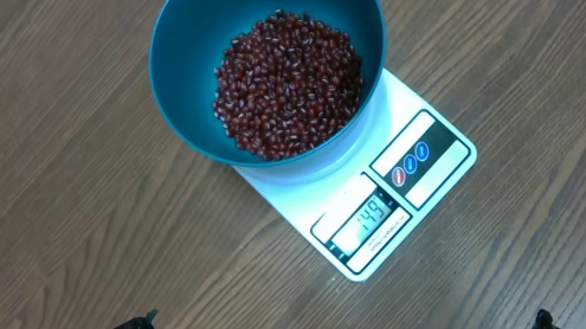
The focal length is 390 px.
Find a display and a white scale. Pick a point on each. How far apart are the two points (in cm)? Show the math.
Display: at (373, 213), depth ≈ 32.1 cm
White scale: at (354, 195), depth ≈ 32.1 cm
Gap in the image plane ≈ 2.2 cm
Depth gap = 32.1 − 32.1 = 0.0 cm
Total distance = √(gap in the image plane² + depth gap²) = √(2.2² + 0.0²) = 2.2 cm
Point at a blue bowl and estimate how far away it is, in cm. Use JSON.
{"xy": [205, 15], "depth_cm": 30.1}
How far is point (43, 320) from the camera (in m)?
0.364
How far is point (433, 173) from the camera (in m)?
0.319
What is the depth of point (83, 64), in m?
0.401
